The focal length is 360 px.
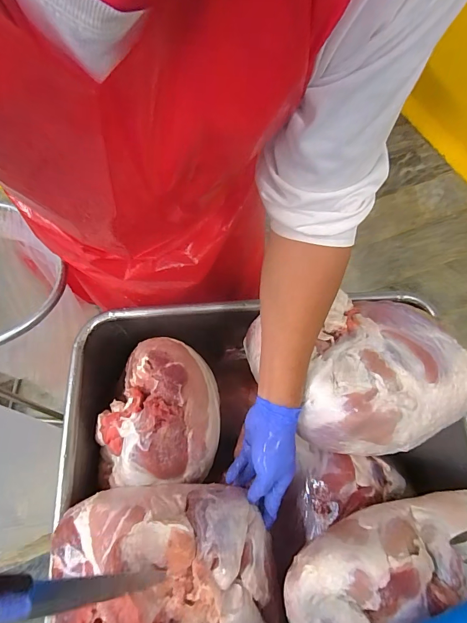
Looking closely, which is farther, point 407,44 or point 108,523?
point 108,523

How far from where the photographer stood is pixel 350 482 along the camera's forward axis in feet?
1.805

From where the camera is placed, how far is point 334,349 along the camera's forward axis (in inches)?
20.49

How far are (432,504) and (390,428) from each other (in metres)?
0.106

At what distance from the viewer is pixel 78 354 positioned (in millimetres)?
640

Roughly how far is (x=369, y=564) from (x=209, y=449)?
0.934 ft

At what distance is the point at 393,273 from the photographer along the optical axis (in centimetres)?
150.5

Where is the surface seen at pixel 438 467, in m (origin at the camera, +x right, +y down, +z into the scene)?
(0.425, 0.324, 0.760)

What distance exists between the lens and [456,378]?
0.519 m

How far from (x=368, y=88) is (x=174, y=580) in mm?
515

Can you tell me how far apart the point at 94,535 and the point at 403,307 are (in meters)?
0.574

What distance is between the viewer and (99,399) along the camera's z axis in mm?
728

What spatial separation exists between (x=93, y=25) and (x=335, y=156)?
8.03 inches

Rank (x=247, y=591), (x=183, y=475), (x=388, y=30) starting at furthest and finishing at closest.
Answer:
(x=183, y=475) > (x=247, y=591) > (x=388, y=30)

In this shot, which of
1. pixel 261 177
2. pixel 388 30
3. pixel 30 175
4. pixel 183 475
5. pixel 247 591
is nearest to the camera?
pixel 388 30

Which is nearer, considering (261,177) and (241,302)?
(261,177)

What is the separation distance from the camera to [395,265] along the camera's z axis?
5.003ft

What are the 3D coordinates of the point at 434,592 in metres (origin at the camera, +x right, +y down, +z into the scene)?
(0.205, 0.286, 0.374)

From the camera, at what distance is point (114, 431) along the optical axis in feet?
1.912

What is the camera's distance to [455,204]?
5.334ft

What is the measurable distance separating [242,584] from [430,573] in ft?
0.669

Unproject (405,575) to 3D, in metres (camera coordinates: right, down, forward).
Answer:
(0.179, 0.275, 0.383)

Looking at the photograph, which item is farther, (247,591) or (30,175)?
(247,591)
